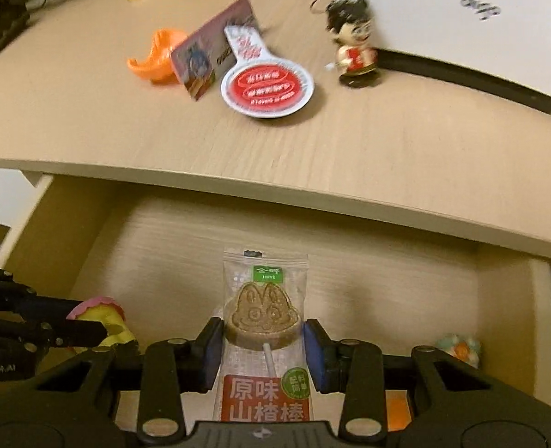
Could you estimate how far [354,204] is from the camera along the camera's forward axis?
0.204 m

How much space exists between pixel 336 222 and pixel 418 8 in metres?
0.207

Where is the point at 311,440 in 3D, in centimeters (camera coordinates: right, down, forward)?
(0.7, 3.7, 5.2)

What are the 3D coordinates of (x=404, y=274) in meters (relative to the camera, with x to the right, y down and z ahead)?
(0.118, 0.045, 0.300)

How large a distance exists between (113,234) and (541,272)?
37.8 centimetres

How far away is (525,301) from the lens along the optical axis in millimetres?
193

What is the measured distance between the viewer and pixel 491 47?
0.669 ft

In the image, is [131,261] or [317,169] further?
[131,261]

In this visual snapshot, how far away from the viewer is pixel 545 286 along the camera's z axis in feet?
0.607

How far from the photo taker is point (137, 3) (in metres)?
0.425

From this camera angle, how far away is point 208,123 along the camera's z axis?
0.768 ft

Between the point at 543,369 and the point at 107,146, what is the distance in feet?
1.104

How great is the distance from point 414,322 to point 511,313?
0.295 feet

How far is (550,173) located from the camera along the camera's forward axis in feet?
0.689

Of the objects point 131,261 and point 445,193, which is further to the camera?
point 131,261

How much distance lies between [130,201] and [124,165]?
0.137m

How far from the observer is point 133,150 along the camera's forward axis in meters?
0.224

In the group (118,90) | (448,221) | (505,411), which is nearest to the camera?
(505,411)

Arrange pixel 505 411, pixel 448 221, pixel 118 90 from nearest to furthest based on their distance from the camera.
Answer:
pixel 505 411
pixel 448 221
pixel 118 90

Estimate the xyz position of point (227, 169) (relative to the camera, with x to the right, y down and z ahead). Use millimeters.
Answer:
(-30, -34, 213)

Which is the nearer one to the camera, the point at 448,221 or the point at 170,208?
the point at 448,221

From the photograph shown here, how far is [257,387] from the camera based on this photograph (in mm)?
111

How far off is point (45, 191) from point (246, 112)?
0.621 feet
